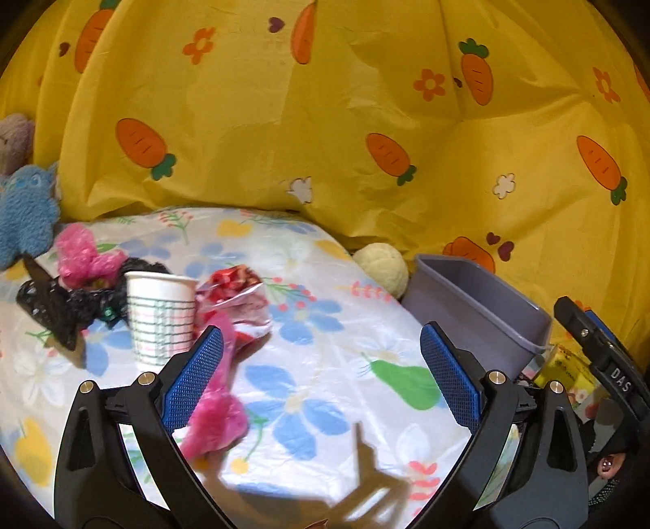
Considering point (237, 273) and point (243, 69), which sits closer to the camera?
point (237, 273)

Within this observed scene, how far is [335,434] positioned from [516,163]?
2.027 ft

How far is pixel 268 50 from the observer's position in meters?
0.283

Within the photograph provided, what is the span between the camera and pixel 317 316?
29.3 centimetres

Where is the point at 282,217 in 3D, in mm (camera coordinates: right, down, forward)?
(-80, -86, 500)

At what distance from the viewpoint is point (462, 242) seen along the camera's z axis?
21.05 inches

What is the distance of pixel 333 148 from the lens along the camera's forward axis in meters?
0.492

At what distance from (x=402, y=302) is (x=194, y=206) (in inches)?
16.98

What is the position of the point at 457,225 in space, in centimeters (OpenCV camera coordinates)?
(34.4, -8.6, 55.9)

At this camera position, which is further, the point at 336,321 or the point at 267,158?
the point at 267,158

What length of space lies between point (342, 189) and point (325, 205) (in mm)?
65

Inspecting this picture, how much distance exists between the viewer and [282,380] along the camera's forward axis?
0.676ft

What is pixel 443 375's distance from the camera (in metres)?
0.083

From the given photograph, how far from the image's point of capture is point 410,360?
256mm

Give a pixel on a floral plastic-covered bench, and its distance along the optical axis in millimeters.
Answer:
(309,407), 187 millimeters

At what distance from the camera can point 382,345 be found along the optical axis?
273 mm

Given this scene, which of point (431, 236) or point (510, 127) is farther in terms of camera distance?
point (431, 236)

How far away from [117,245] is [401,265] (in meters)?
0.547
